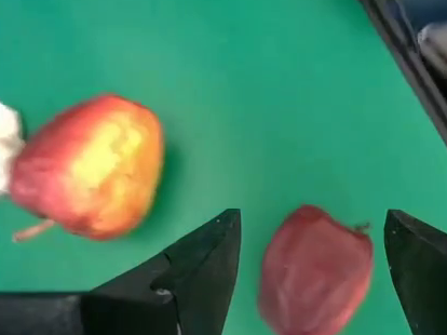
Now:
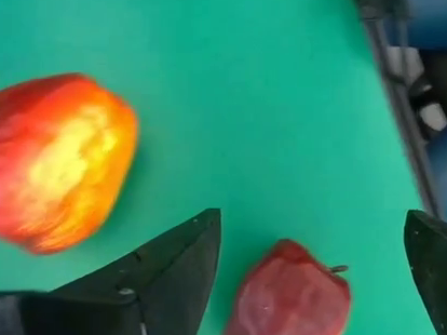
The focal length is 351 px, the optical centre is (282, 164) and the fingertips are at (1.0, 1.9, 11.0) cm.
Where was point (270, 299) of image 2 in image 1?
[292, 259]
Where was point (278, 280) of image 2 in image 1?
[297, 241]
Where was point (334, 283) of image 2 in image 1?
[353, 239]
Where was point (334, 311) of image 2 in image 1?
[355, 264]
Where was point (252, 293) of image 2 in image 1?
[275, 256]
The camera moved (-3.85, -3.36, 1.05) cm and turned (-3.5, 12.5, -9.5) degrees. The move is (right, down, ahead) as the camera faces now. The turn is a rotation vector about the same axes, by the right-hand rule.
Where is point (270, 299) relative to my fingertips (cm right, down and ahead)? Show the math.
In image 1: (292, 259)
Lens distortion: small
Without the rotation = (292, 259) rotated by (3.5, -12.5, 9.5) degrees = (201, 232)
Shift in x = 201 - 270 = -69 px
Pixels from centre = 201 - 282 = -81 px
Depth = (focal length × move right - pixels from centre × move ahead) / shift = (351 × (-3.85) - (-81) × 1.05) / (-69) = (-1351.35 - (-85.05)) / (-69) = -1266.3 / (-69) = 18.4 cm
Right of the camera = (x - centre x) × depth / focal length = (270 - 282) × 18.4 / 351 = -0.6 cm
Down from the camera = (y - centre y) × depth / focal length = (299 - 164) × 18.4 / 351 = 7.1 cm
Offset = (right, down, depth) - fingertips = (-0.6, 7.1, 18.4) - (1.0, 1.9, 11.0) = (-1.6, 5.2, 7.4) cm
Would closing now pinch that exact spot? no
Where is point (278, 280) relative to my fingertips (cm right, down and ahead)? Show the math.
In image 1: (297, 241)
Lens distortion: small
Without the rotation = (297, 241) rotated by (3.5, -12.5, 9.5) degrees = (209, 215)
Shift in x = 209 - 278 = -69 px
Pixels from centre = 209 - 282 = -73 px
Depth = (focal length × move right - pixels from centre × move ahead) / shift = (351 × (-3.85) - (-73) × 1.05) / (-69) = (-1351.35 - (-76.65)) / (-69) = -1274.7 / (-69) = 18.5 cm
Right of the camera = (x - centre x) × depth / focal length = (278 - 282) × 18.5 / 351 = -0.2 cm
Down from the camera = (y - centre y) × depth / focal length = (280 - 164) × 18.5 / 351 = 6.1 cm
Offset = (right, down, depth) - fingertips = (-0.2, 6.1, 18.5) - (1.0, 1.9, 11.0) = (-1.2, 4.2, 7.5) cm
Would closing now pinch that exact spot? no
